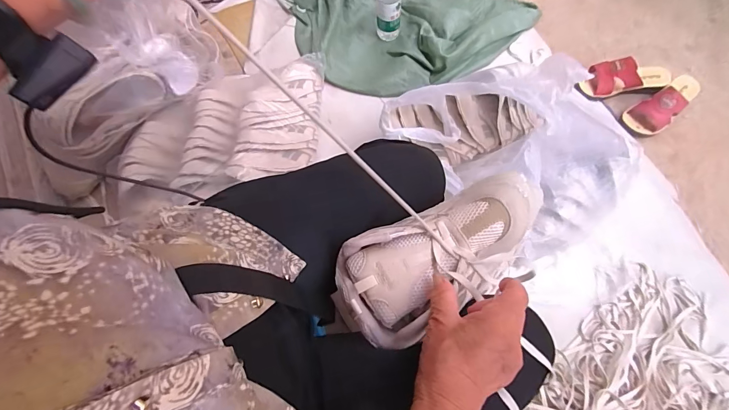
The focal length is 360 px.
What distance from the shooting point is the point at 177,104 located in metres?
0.787

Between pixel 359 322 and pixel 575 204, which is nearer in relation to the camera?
pixel 359 322

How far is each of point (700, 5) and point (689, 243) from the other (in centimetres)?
74.2

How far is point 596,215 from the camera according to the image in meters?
0.694

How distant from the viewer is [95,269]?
0.636 feet

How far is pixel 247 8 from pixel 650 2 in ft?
3.851

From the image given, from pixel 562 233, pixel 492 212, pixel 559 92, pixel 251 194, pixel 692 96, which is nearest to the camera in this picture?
pixel 492 212

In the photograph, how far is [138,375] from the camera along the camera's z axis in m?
0.171

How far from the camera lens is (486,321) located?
282 millimetres

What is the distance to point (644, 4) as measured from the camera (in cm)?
105.1

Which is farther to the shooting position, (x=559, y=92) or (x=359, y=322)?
(x=559, y=92)

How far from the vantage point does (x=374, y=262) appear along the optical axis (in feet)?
1.193

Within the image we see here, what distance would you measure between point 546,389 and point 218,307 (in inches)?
26.63

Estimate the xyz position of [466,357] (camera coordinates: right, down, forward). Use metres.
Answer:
(0.076, 0.113, 0.271)

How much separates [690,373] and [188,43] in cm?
127.1

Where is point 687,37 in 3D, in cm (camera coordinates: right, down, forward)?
(89.7, -46.6, 101.0)

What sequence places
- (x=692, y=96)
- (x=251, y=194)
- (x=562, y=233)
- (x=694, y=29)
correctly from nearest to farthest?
(x=251, y=194) → (x=562, y=233) → (x=692, y=96) → (x=694, y=29)

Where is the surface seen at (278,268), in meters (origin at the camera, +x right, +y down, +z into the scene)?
(-0.090, 0.067, 0.382)

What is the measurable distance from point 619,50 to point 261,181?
1.102 metres

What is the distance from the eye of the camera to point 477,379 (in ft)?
0.877

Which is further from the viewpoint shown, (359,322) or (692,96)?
(692,96)

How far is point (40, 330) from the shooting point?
152 millimetres

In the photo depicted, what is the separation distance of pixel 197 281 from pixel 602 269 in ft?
2.668
